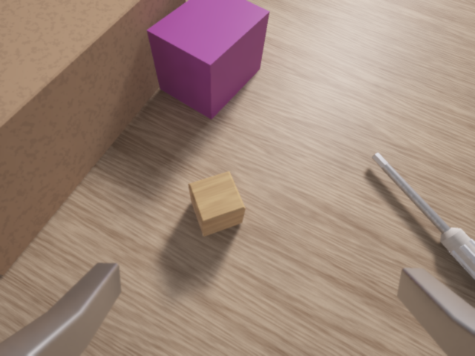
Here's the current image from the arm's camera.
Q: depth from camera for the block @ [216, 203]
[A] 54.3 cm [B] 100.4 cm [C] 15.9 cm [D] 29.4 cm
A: C
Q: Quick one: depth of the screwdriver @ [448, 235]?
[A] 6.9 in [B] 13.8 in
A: A
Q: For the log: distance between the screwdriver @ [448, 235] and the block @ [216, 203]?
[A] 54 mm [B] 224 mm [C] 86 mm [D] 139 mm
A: D
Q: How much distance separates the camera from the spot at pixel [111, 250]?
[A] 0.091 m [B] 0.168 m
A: B
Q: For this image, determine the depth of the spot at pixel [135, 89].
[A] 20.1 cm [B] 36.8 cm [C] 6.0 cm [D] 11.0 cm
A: A
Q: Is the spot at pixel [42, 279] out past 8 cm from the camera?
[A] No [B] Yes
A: B
